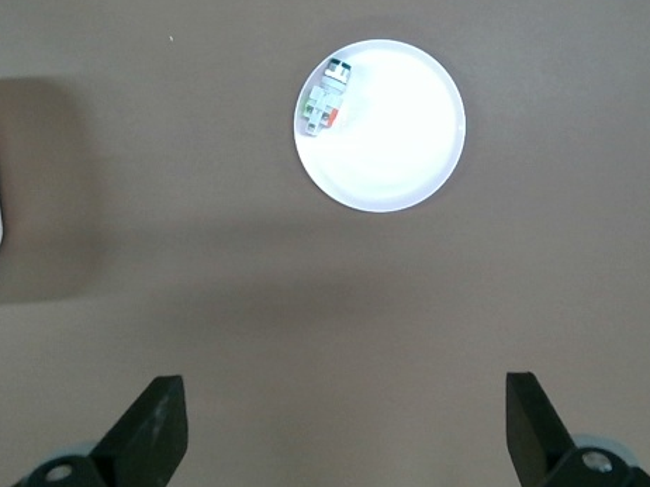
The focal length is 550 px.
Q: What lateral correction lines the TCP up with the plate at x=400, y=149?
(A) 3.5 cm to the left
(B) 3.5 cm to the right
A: B
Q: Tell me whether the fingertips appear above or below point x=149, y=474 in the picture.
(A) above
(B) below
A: A
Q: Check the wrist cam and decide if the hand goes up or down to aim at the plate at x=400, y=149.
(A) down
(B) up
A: B
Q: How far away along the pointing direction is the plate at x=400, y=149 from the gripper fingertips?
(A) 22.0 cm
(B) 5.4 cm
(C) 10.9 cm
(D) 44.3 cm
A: D
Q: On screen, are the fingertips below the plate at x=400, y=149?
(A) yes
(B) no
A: A
